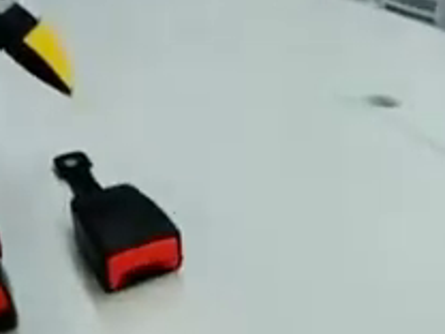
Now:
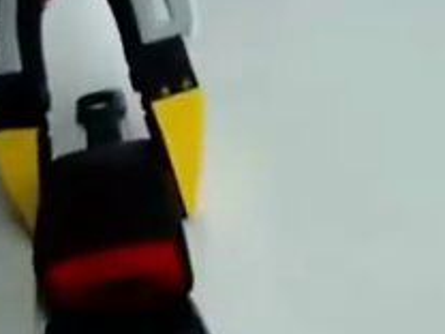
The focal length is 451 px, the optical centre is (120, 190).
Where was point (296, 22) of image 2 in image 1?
[187, 94]
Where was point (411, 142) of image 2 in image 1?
[281, 169]
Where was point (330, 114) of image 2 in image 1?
[225, 158]
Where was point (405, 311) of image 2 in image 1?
[297, 256]
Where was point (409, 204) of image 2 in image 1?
[286, 204]
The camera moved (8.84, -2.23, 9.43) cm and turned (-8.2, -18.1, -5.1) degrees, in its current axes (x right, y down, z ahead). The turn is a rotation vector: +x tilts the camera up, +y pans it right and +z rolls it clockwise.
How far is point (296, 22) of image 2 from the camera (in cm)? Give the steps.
Same point in image 1: (187, 94)
Lens distortion: too large to triangulate
Depth ≈ 32.2 cm
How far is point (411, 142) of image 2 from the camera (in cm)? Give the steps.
Same point in image 1: (281, 169)
Lens distortion: too large to triangulate
Depth ≈ 19.4 cm
